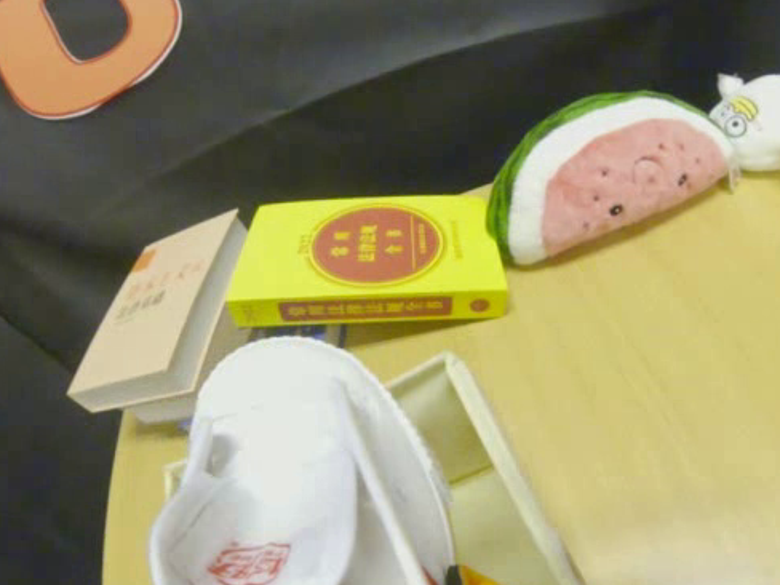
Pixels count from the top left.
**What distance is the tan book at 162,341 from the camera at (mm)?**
447

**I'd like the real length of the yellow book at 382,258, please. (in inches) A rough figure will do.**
10

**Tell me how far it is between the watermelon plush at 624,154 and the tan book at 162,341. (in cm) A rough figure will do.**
50

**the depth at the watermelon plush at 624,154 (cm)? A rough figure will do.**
46

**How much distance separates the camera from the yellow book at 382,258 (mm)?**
497

